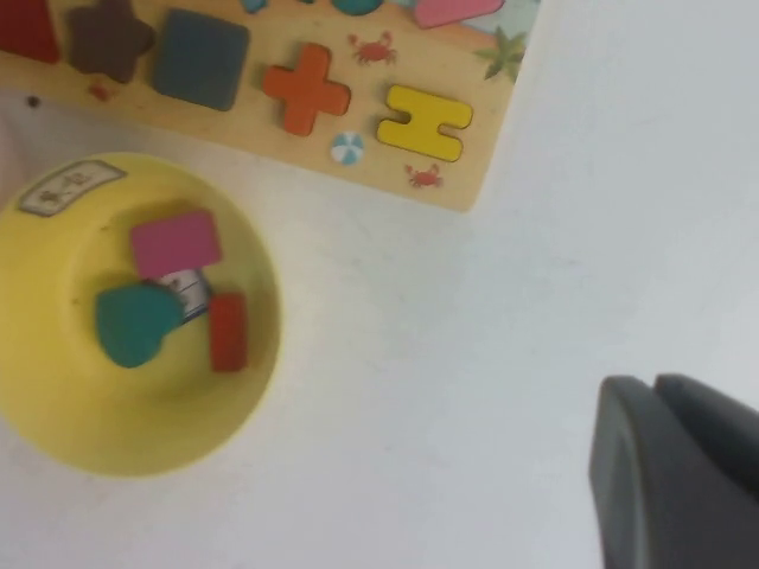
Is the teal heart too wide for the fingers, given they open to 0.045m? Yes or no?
No.

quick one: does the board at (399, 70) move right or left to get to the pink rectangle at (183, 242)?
Left.

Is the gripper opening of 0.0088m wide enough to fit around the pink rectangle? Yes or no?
No.

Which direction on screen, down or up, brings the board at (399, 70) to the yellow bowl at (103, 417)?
Down.

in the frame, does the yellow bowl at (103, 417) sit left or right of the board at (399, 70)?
Left.

